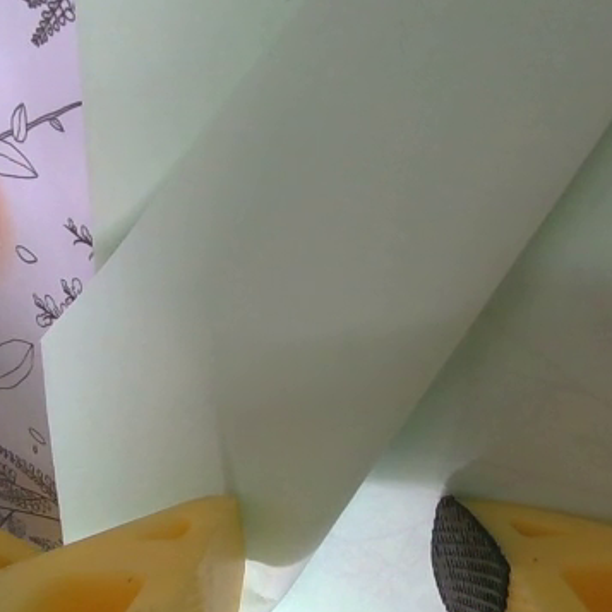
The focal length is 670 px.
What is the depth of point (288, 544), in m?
0.097
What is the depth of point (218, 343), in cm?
8.7
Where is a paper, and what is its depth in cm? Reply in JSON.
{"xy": [295, 283], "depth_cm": 7.9}
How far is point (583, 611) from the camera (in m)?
0.061
